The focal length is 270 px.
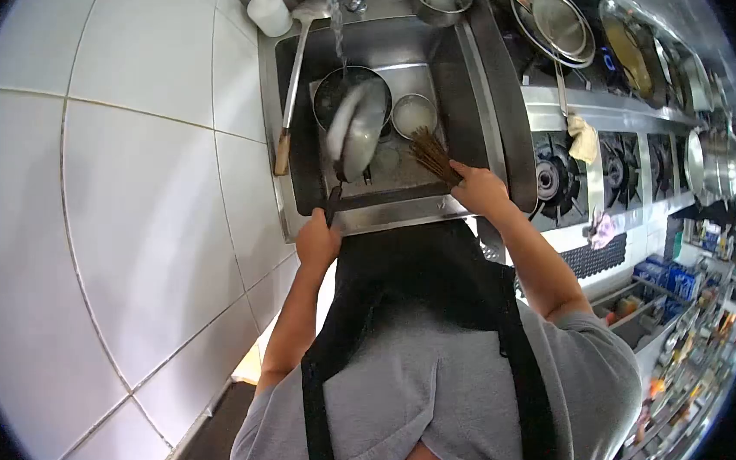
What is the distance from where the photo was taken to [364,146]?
2.385 feet

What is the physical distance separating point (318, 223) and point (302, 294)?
15.8cm

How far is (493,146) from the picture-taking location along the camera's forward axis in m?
0.616

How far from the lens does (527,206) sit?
0.529 m

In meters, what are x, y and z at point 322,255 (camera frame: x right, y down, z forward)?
(-0.091, 0.051, 0.528)

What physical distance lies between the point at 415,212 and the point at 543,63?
1.853 ft

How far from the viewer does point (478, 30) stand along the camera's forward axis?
523 mm

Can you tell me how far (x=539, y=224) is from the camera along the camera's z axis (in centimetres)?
68.5

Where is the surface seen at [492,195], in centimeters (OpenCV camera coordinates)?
(23.7, -6.3, 46.5)

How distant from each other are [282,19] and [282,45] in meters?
0.080

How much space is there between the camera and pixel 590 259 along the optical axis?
1.510 m

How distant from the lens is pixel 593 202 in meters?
0.655

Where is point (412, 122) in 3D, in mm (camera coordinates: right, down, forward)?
(177, -417, 971)

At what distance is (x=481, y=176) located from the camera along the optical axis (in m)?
0.496

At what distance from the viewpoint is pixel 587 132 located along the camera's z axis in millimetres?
587
